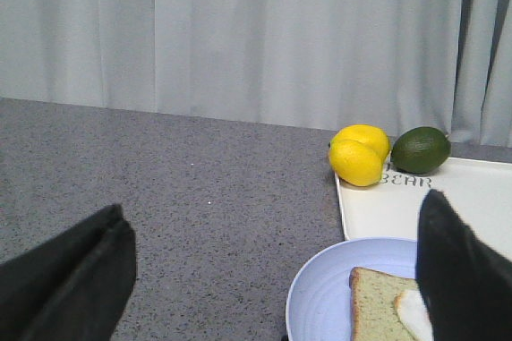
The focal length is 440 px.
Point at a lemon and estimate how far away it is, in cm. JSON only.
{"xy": [354, 161], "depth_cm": 57.5}
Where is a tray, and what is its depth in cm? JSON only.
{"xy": [498, 197], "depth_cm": 62.3}
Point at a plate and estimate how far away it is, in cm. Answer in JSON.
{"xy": [319, 325], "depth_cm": 36.9}
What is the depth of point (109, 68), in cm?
74.5
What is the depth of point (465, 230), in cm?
8.8
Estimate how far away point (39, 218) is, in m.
0.47
